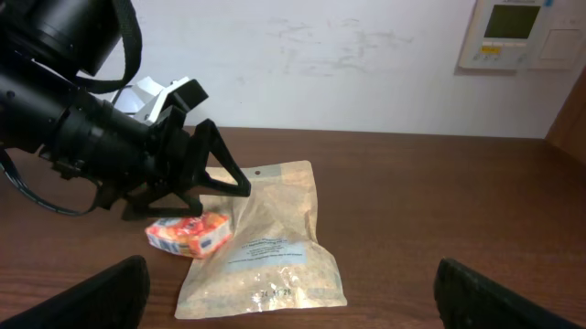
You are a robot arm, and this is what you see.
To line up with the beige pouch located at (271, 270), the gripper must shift left.
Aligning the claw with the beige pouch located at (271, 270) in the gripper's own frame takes 1 in to the left and 5 in down.
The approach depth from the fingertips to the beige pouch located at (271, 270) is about 5 in.
